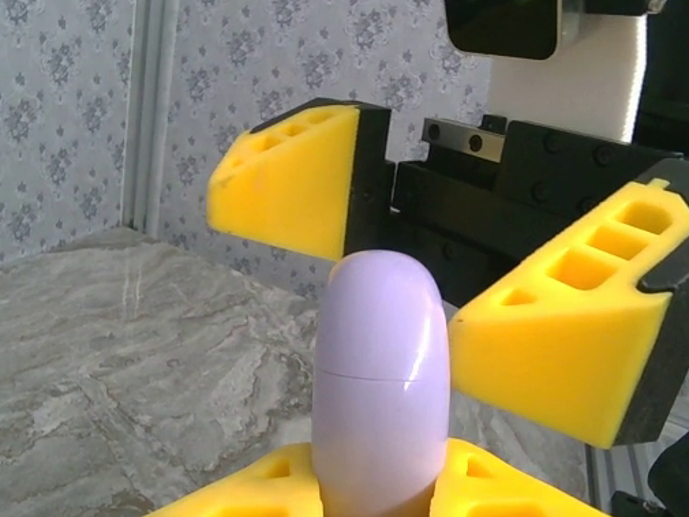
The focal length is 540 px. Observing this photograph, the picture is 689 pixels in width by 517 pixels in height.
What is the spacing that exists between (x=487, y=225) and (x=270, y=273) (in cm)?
67.0

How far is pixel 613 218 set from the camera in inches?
4.33

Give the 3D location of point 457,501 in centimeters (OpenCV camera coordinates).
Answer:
(1.5, 3.2, 6.8)

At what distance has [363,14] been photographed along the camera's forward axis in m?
0.675

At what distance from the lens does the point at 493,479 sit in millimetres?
74

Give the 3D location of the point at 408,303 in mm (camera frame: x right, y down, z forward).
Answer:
(9, 6, 77)

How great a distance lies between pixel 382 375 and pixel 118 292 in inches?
25.12

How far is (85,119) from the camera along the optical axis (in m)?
0.724

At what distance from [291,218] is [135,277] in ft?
1.842

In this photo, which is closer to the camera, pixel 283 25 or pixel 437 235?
pixel 437 235

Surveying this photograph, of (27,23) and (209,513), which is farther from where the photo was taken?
(27,23)

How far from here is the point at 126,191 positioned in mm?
845

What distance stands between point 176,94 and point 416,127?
364 millimetres

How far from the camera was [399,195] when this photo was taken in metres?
0.192

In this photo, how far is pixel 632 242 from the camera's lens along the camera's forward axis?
0.339 ft

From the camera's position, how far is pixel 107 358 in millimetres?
533

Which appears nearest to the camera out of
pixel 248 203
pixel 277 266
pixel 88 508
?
pixel 248 203

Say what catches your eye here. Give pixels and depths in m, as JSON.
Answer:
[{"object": "case", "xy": [381, 389], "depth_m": 0.071}]
